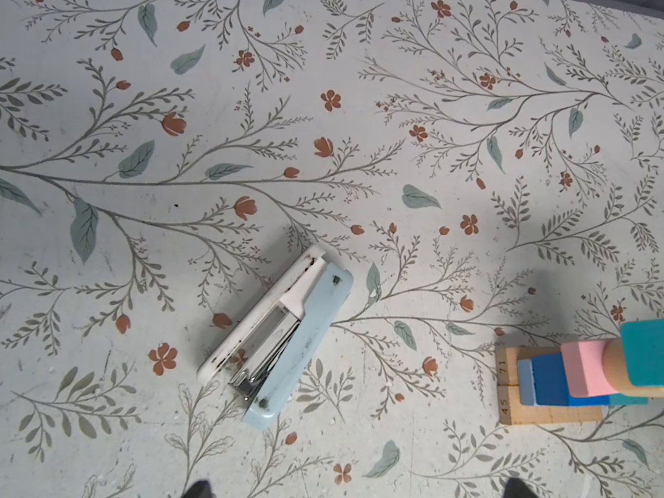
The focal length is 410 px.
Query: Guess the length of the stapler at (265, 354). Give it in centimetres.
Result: 9.3 cm
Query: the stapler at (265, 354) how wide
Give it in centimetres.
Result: 4.4 cm
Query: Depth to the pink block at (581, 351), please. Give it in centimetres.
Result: 23.5 cm
